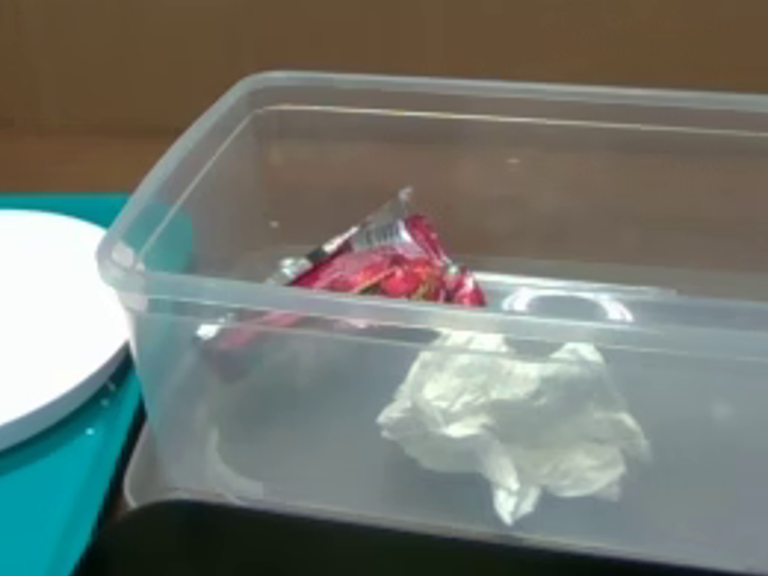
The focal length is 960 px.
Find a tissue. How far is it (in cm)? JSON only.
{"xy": [512, 417], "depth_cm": 29.6}
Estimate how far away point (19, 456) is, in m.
0.365
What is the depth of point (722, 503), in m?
0.295
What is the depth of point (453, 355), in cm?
28.7
